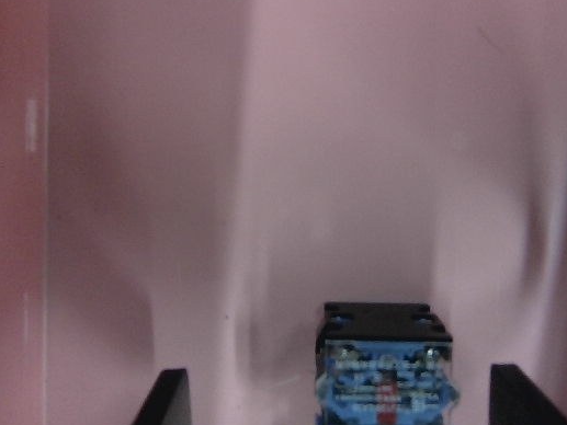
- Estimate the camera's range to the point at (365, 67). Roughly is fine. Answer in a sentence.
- The camera is separated from the point at (365, 67) by 14 centimetres.
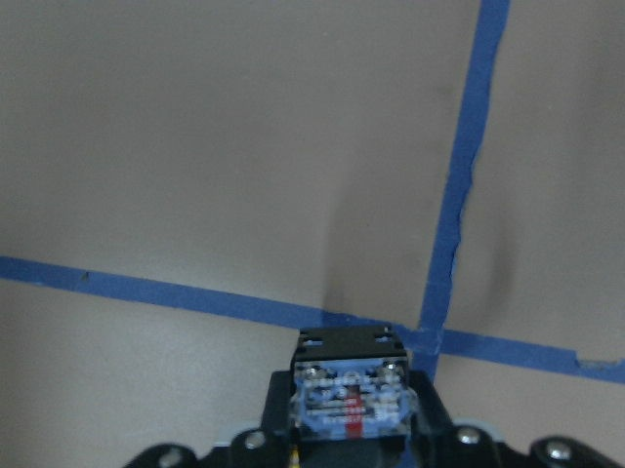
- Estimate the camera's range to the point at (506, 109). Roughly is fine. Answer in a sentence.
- The camera is separated from the point at (506, 109) by 16 centimetres.
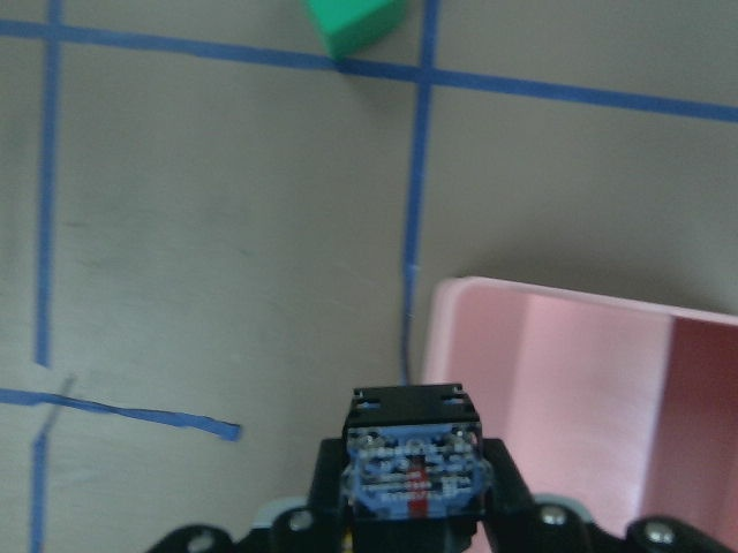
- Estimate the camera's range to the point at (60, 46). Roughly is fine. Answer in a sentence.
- The camera is separated from the point at (60, 46) by 33 centimetres.
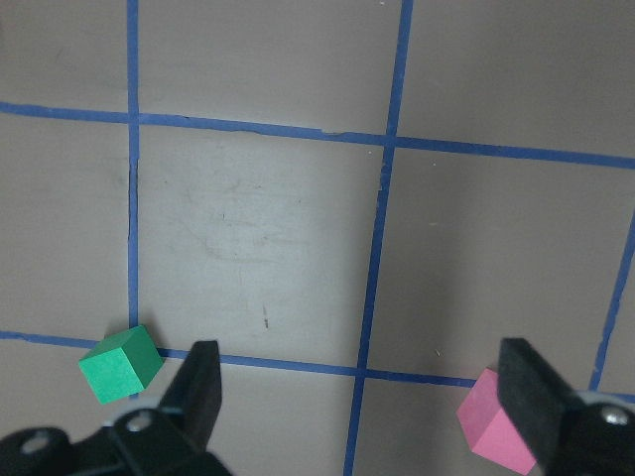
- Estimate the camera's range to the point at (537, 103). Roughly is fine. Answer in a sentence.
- The camera is separated from the point at (537, 103) by 41 centimetres.
